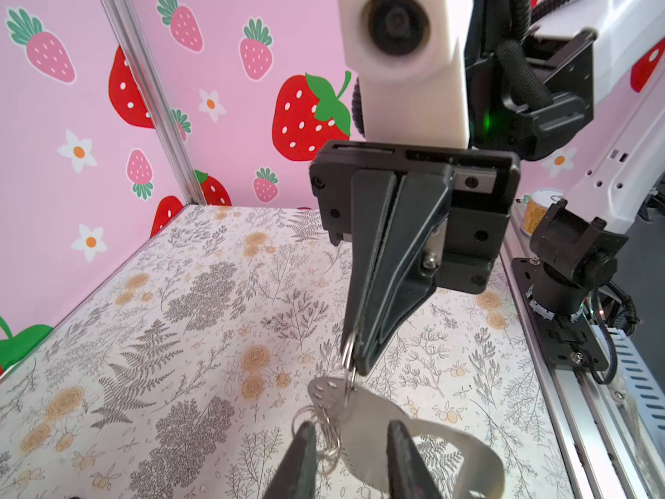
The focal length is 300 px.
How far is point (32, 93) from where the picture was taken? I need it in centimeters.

Estimated at 51.0 cm.

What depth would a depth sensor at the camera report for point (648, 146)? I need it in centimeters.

It's roughly 28.9 cm from the lens.

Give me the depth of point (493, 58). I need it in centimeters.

I'd say 18.6 cm.

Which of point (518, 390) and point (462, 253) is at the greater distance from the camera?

It would be point (518, 390).

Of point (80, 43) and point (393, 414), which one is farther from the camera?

Point (80, 43), I'd say.

